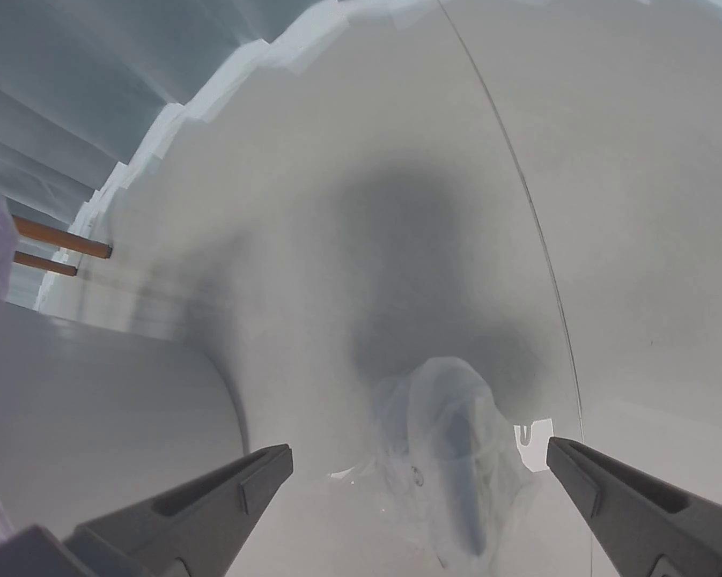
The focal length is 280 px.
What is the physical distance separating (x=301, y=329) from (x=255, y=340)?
0.164 ft

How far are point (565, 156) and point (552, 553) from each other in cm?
27.2

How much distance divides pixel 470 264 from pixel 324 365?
0.123 metres

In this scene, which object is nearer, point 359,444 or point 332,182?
point 359,444

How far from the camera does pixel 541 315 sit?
0.141 metres

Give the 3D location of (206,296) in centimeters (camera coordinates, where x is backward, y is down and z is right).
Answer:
(-27.7, 0.6, -16.1)

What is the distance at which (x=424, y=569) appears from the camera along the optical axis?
0.423 feet

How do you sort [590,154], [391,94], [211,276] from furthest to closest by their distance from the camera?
[211,276], [391,94], [590,154]

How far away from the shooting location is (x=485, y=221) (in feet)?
0.558

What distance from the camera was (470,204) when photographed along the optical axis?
0.177 metres

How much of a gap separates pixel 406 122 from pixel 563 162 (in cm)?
13.3

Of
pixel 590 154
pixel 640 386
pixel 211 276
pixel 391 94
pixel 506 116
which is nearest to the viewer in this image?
pixel 640 386

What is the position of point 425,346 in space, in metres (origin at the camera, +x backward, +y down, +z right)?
(-0.168, 0.036, 0.040)

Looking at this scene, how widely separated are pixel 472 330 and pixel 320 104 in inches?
11.01

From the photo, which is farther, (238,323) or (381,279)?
(238,323)

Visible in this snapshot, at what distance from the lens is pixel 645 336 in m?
0.108

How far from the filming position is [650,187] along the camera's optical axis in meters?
0.122

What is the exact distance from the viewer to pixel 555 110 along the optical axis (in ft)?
0.541

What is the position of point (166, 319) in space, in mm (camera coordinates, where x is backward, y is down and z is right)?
(-309, 32, -238)

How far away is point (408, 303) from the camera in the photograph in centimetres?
18.0

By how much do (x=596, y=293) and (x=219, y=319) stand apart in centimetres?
30.7

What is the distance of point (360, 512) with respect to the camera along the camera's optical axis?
0.158 metres

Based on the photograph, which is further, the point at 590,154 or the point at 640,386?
the point at 590,154
